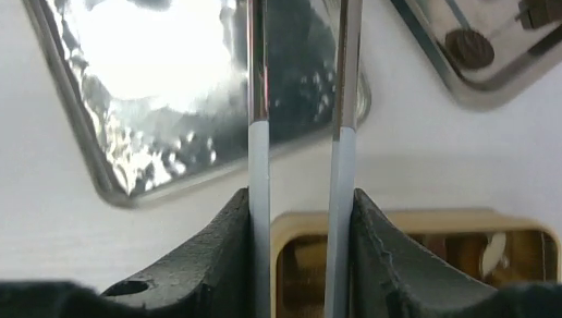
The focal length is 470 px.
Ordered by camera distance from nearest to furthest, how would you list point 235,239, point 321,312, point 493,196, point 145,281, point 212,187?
point 145,281 < point 235,239 < point 321,312 < point 212,187 < point 493,196

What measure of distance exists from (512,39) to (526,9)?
2.5 centimetres

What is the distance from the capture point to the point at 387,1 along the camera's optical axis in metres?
0.320

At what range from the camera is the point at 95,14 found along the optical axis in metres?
0.297

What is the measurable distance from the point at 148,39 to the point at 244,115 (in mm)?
77

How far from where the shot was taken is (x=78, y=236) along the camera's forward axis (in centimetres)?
30.6

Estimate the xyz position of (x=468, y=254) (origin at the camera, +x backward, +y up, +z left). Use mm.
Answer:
(-298, -61, -121)

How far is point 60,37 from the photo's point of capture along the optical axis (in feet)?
0.970

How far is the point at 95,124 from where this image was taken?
0.986ft

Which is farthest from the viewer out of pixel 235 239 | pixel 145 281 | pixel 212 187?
pixel 212 187

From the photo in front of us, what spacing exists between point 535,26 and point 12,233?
381mm

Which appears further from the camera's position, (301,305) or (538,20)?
(538,20)

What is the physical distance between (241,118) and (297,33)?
0.068m

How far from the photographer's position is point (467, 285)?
73mm

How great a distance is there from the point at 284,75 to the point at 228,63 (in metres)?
0.038

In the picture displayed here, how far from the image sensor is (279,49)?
1.019 ft

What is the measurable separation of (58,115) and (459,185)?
0.898ft

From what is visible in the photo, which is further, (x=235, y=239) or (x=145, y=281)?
(x=235, y=239)

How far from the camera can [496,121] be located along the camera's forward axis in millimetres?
335

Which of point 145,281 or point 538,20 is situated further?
point 538,20

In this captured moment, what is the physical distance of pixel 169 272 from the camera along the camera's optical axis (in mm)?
83

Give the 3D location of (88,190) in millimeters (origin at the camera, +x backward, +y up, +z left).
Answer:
(-305, -19, 121)

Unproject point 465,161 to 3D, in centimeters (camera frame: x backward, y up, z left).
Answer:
(-33.4, -0.2, -13.4)
